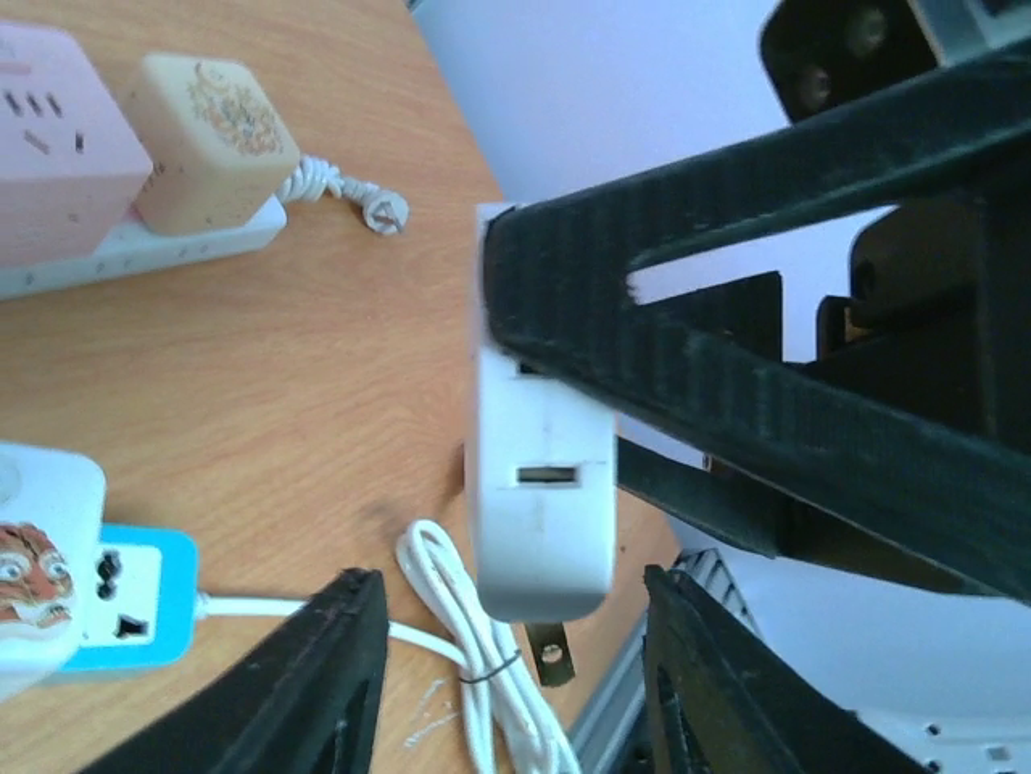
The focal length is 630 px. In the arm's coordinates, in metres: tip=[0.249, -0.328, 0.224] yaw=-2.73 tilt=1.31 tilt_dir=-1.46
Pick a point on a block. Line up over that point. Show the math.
Block: pixel (219, 145)
Going straight down, the gripper lands at: (514, 605)
Error right in the picture ≈ -0.055 m
Error up in the picture ≈ 0.206 m
Picture right, in the arm's axes = (cos(yaw), sin(yaw)) = (cos(-2.73), sin(-2.73)) = (-0.916, -0.400)
Picture up, in the arm's axes = (-sin(yaw), cos(yaw)) = (0.400, -0.916)
Move = error right × picture right + error up × picture up = -0.055 × (-0.916, -0.400) + 0.206 × (0.400, -0.916) = (0.133, -0.167) m
New position = tip + move = (0.249, -0.328) + (0.133, -0.167) = (0.382, -0.495) m
Length of the move = √(0.133² + (-0.167)²) = 0.213 m
Lined up already (within 0.02 m)? 0.213 ≥ 0.02, so no
